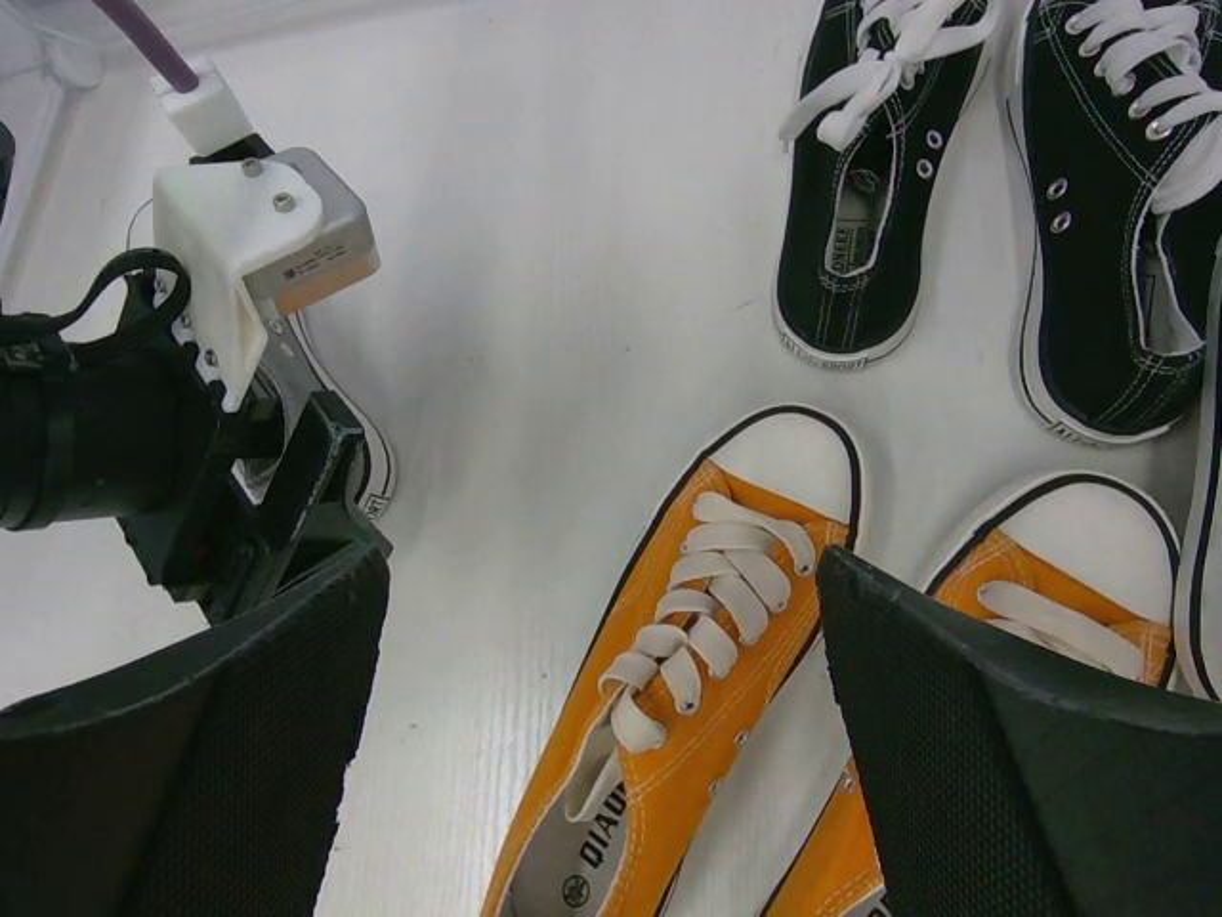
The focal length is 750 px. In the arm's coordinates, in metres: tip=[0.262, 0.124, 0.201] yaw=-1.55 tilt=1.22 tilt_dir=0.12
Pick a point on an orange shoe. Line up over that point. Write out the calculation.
Orange shoe: pixel (711, 621)
Spot straight below the gripper: (694, 636)
Offset right in the picture ~ 0.006 m
Offset up in the picture ~ 0.005 m
Picture right, in the arm's axes = (cos(yaw), sin(yaw)) = (cos(-1.55), sin(-1.55)) = (0.021, -1.000)
Picture up, in the arm's axes = (-sin(yaw), cos(yaw)) = (1.000, 0.021)
Move = offset right * picture right + offset up * picture up = 0.006 * (0.021, -1.000) + 0.005 * (1.000, 0.021) = (0.005, -0.006) m
Target = tip + move = (0.262, 0.124) + (0.005, -0.006) = (0.267, 0.118) m
Distance to move = sqrt(0.005**2 + (-0.006)**2) = 0.008 m
Lined up before the move (within 0.02 m)? 0.008 < 0.02, so yes
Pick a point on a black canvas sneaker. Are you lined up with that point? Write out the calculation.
Black canvas sneaker: pixel (892, 67)
Spot straight below the gripper: (694, 636)
Offset right in the picture ~ 0.090 m
Offset up in the picture ~ 0.206 m
Picture right, in the arm's axes = (cos(yaw), sin(yaw)) = (cos(-1.55), sin(-1.55)) = (0.021, -1.000)
Picture up, in the arm's axes = (-sin(yaw), cos(yaw)) = (1.000, 0.021)
Move = offset right * picture right + offset up * picture up = 0.090 * (0.021, -1.000) + 0.206 * (1.000, 0.021) = (0.208, -0.086) m
Target = tip + move = (0.262, 0.124) + (0.208, -0.086) = (0.470, 0.038) m
Distance to move = sqrt(0.208**2 + (-0.086)**2) = 0.225 m
Lined up (within 0.02 m)? 0.225 >= 0.02, so no
